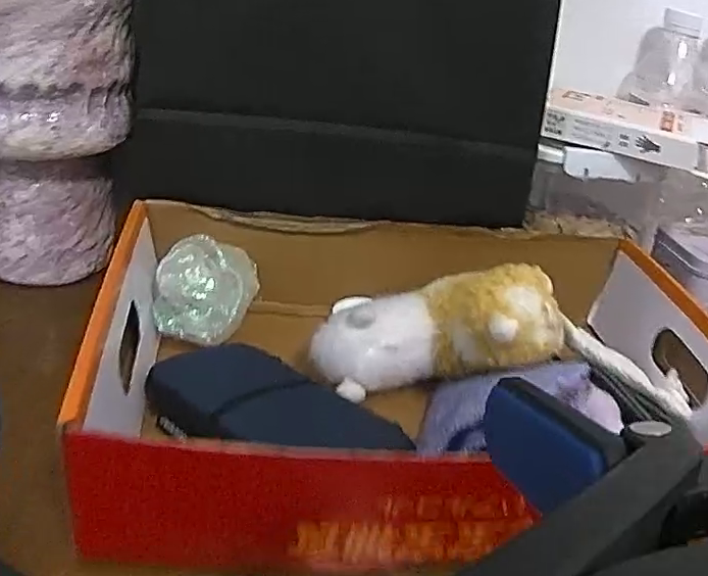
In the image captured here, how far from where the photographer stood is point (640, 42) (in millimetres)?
568

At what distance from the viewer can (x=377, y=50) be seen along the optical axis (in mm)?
434

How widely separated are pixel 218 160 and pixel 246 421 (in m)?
0.186

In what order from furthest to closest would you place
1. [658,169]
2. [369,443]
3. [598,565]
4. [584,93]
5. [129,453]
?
[584,93], [658,169], [369,443], [129,453], [598,565]

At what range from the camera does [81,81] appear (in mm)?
410

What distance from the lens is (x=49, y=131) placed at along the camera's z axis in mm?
410

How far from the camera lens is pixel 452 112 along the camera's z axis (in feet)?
1.489

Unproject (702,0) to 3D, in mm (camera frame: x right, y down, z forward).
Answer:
(299, -227, 558)

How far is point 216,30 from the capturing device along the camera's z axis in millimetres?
416

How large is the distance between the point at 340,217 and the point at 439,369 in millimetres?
122

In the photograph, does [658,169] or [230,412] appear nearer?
[230,412]

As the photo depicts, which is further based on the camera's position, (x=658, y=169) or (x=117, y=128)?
(x=658, y=169)

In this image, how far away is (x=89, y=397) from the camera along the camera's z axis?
273 mm

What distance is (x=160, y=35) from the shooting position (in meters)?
0.412

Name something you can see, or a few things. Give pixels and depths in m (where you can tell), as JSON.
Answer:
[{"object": "orange-and-red cardboard box", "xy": [248, 513], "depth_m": 0.272}, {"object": "white-and-yellow plush toy", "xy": [442, 329], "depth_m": 0.396}, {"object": "dark blue case", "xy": [258, 405], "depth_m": 0.334}, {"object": "black paper bag", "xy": [350, 7], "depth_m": 0.421}, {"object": "clear crinkled ball", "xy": [202, 288]}]

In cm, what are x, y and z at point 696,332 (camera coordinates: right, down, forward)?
(19.8, 3.0, 40.8)

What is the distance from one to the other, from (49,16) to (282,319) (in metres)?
0.233

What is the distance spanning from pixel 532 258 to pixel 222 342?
0.694ft
